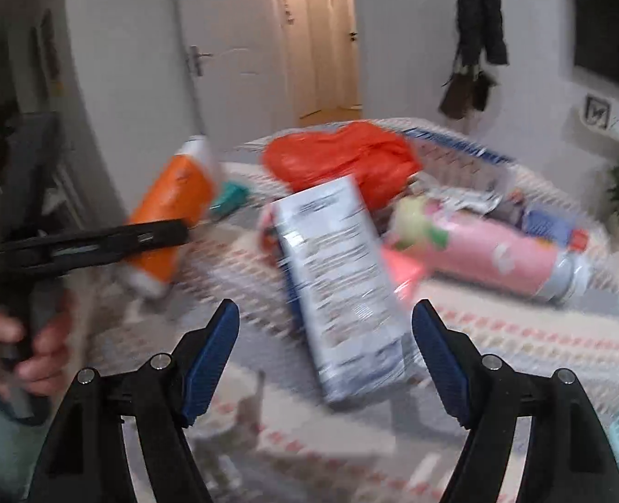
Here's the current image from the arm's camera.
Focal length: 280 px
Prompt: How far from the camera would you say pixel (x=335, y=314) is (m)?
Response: 0.15m

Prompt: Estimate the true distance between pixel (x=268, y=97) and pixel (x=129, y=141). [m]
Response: 1.23m

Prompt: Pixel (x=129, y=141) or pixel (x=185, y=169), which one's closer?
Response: pixel (x=185, y=169)

